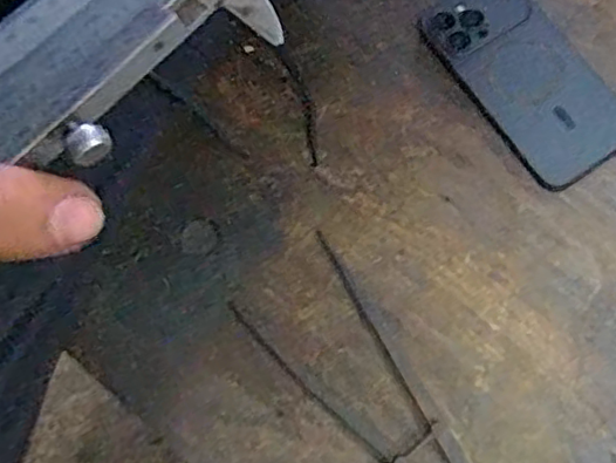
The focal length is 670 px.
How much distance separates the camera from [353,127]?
0.474 meters

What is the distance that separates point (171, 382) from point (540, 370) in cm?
22.4

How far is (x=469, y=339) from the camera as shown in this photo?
0.417 metres

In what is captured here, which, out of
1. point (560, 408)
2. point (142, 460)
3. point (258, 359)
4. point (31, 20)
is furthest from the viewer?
point (142, 460)

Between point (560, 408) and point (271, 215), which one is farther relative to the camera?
point (271, 215)

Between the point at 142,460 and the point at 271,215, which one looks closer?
the point at 271,215

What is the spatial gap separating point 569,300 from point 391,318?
114 mm

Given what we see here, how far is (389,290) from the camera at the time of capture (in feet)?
1.430

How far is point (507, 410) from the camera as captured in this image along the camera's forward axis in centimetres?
40.3

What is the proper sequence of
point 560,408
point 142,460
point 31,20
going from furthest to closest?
point 142,460, point 560,408, point 31,20

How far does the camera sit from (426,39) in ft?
1.563

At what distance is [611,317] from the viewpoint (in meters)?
0.404

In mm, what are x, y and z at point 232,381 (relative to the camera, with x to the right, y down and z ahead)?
(-41, 90, 443)

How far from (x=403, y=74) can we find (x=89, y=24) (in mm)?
358

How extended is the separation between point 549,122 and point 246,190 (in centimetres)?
21.1

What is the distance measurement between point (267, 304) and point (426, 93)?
17.9cm

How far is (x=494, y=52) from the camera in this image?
1.504ft

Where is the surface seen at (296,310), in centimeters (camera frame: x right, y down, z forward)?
(-0.4, 4.9, 44.6)

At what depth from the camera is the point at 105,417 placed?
769mm

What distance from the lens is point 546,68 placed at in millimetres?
448

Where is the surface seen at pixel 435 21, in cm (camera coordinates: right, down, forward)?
(9.2, -15.4, 47.6)

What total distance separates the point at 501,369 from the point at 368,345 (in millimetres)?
84
